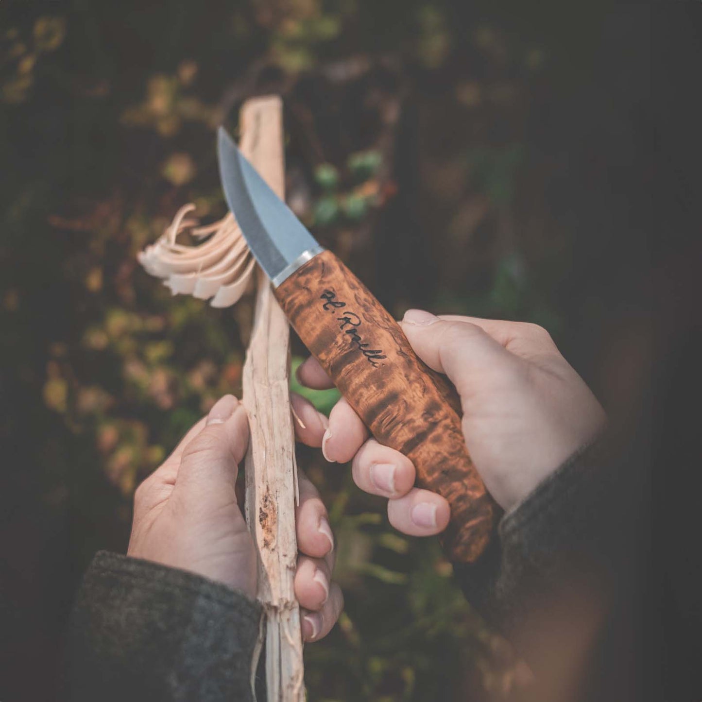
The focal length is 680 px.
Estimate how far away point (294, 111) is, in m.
0.351
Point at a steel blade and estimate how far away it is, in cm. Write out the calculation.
Location: (262, 214)
Edge pixels: (218, 130), (294, 269)
Size in pixels = sqrt((294 - 218)^2 + (269 - 130)^2) = 158 px
True size: about 5.9 cm
Distance = focal length * true size / size in pixels = 680 * 5.9 / 158 = 25.4 cm
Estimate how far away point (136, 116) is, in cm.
34.1
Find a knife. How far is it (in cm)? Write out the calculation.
Location: (361, 351)
Edge pixels: (217, 134), (487, 541)
Size in pixels = sqrt((487 - 217)^2 + (541 - 134)^2) = 488 px
True size: about 16.6 cm
Distance = focal length * true size / size in pixels = 680 * 16.6 / 488 = 23.1 cm
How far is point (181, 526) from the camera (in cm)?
22.1
